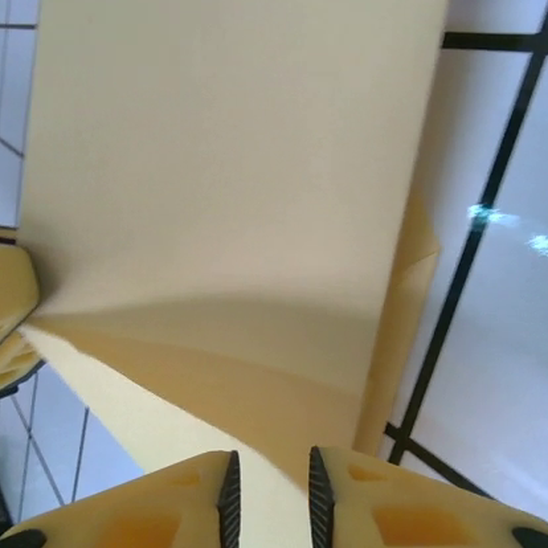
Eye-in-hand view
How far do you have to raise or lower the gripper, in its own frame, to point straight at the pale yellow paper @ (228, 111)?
up 5.4 cm
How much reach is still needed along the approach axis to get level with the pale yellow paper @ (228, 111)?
6.0 cm
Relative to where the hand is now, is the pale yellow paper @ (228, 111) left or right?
left
